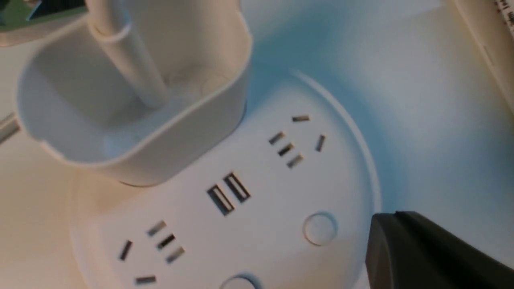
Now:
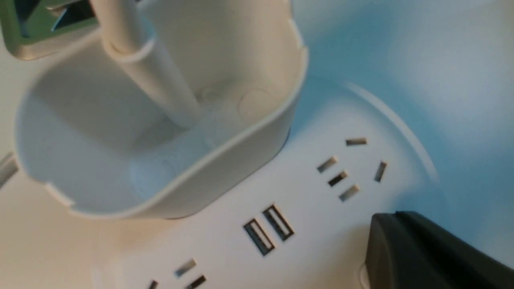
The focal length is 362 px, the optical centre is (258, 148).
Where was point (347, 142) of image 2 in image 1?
[294, 119]
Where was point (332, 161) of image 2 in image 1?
[281, 135]
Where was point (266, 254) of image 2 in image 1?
[226, 214]
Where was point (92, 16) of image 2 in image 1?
[67, 8]
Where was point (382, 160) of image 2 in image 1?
[322, 134]
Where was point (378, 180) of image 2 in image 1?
[318, 150]
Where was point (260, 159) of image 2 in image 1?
[220, 131]
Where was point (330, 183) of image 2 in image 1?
[279, 153]
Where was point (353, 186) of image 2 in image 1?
[298, 155]
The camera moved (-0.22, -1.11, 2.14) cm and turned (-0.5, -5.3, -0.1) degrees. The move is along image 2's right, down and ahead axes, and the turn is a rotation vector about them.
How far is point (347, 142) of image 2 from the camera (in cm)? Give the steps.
In image 1: (294, 119)
Lens distortion: small
Without the rotation = (294, 119) rotated by (0.5, 5.3, 0.1) degrees = (328, 115)
Parallax in y = 115 - 142 = -27 px
Pixels from centre = 115 - 148 = -33 px
Depth = (focal length * move down - pixels from centre * move ahead) / parallax = (362 * (-1.11) - (-33) * 2.14) / (-27) = (-401.82 - (-70.62)) / (-27) = -331.2 / (-27) = 12.3 cm
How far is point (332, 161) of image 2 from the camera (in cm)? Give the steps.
In image 1: (281, 135)
Lens distortion: small
Without the rotation = (281, 135) rotated by (0.5, 5.3, 0.1) degrees = (315, 132)
Parallax in y = 132 - 161 = -29 px
Pixels from centre = 132 - 148 = -16 px
Depth = (focal length * move down - pixels from centre * move ahead) / parallax = (362 * (-1.11) - (-16) * 2.14) / (-29) = (-401.82 - (-34.24)) / (-29) = -367.58 / (-29) = 12.7 cm
